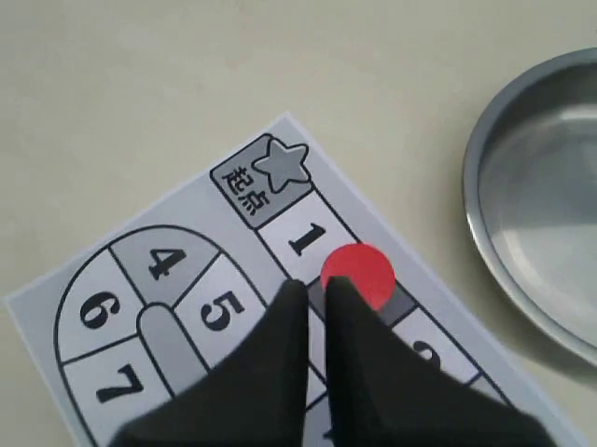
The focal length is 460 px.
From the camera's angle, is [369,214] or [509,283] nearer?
[509,283]

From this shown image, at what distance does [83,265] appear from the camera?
0.284 m

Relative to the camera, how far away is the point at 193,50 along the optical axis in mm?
334

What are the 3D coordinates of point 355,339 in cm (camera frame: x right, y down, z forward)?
(1.1, 2.5, 8.4)

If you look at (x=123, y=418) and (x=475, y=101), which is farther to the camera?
(x=475, y=101)

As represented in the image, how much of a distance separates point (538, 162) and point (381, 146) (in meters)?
0.092

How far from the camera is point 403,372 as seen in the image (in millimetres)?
71

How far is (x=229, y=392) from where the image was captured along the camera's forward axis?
66mm

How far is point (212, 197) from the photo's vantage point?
292mm

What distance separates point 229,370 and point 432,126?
0.254 metres

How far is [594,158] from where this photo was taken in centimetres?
27.5

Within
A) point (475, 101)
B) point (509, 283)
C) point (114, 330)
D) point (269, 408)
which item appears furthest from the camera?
point (475, 101)

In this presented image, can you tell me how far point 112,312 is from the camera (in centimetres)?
27.2

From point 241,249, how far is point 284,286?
0.565 feet

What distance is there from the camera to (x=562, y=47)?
307mm

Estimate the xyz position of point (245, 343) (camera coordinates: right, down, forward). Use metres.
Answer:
(-0.009, 0.025, 0.084)

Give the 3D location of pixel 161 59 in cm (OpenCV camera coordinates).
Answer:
(-9.8, -10.6, 33.4)

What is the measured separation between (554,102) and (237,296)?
21.8cm

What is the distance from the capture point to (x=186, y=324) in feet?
0.875

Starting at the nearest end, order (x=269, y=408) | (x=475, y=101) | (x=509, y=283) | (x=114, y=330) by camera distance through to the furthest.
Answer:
(x=269, y=408)
(x=509, y=283)
(x=114, y=330)
(x=475, y=101)

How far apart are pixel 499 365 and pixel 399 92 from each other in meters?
0.176

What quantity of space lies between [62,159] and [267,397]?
11.66 inches

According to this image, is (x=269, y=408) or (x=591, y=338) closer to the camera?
(x=269, y=408)
